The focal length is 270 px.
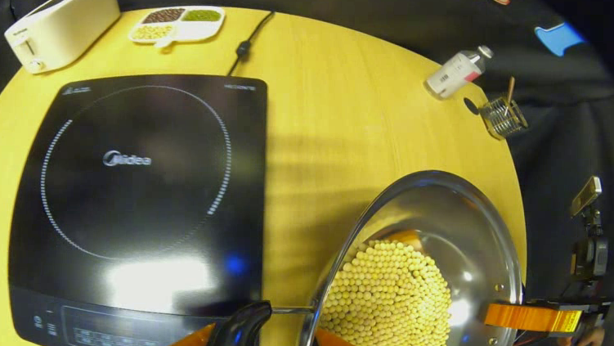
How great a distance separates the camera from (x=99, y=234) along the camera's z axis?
0.172 meters

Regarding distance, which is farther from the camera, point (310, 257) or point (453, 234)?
point (310, 257)

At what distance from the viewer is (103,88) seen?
0.746 feet

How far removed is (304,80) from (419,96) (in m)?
0.246

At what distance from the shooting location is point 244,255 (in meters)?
0.210

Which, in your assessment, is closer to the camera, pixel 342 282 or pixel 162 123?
pixel 342 282

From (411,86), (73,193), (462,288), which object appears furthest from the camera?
(411,86)

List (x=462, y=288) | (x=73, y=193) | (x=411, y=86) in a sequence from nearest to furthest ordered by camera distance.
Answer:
(x=73, y=193) < (x=462, y=288) < (x=411, y=86)

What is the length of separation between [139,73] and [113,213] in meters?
0.259

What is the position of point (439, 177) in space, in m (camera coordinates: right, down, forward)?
(0.102, -0.001, 0.184)

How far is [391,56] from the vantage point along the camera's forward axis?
51.0 centimetres

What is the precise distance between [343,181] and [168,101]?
234 millimetres

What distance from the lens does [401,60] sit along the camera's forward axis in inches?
20.39

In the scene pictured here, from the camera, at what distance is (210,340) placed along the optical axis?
0.317 ft

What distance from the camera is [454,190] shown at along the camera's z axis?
19.4cm

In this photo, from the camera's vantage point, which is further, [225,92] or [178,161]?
[225,92]

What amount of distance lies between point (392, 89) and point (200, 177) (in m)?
0.394

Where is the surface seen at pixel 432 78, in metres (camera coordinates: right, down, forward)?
(0.258, -0.229, 0.456)

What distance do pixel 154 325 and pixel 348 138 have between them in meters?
0.342

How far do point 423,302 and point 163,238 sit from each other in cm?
25.1

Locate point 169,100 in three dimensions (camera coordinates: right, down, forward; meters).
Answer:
(-0.143, -0.098, 0.249)

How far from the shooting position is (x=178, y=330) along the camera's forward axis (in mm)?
163

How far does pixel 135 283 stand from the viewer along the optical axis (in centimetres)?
16.7
